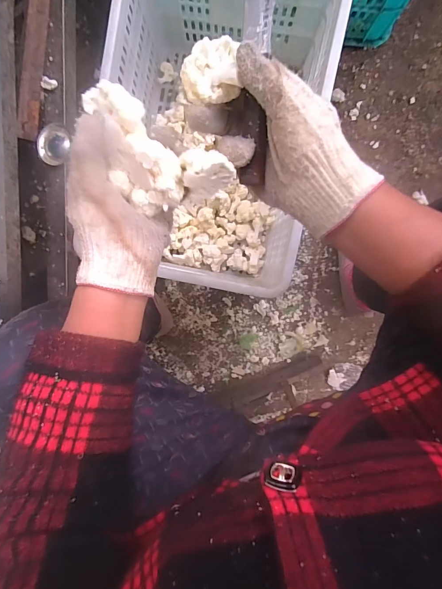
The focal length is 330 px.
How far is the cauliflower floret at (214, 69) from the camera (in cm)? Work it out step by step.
Edge pixels: (207, 37), (207, 103)
Actual size ≈ 5.3 cm
Size in the image = 103 − 37 = 66 px
Distance from the camera = focal length × actual size ÷ size in the image = 330 × 5.3 ÷ 66 = 26.5 cm
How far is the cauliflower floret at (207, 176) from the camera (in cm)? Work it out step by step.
Edge pixels: (181, 176), (236, 176)
Actual size ≈ 4.7 cm
Size in the image = 236 − 181 = 55 px
Distance from the camera = focal length × actual size ÷ size in the image = 330 × 4.7 ÷ 55 = 28.2 cm
